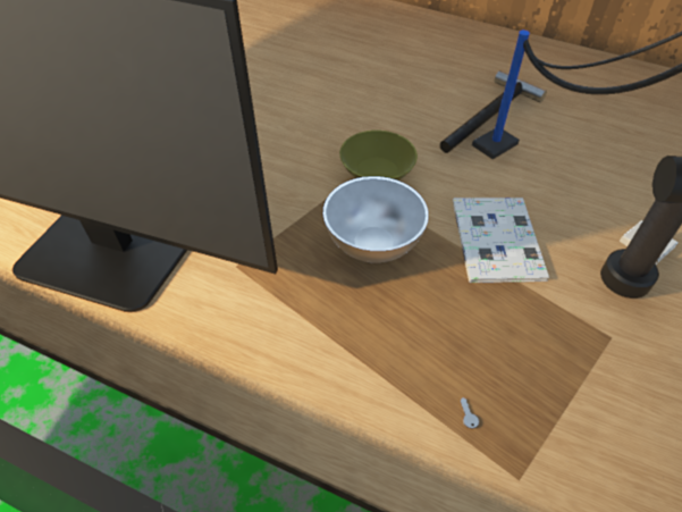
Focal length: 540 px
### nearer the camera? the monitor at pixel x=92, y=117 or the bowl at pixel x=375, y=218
monitor

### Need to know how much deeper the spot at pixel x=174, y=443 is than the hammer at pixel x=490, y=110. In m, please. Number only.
0.478

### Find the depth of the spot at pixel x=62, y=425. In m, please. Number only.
1.577

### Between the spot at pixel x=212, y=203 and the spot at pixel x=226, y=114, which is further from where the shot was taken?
spot at pixel x=212, y=203

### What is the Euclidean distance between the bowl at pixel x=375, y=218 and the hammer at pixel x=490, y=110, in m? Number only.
0.371

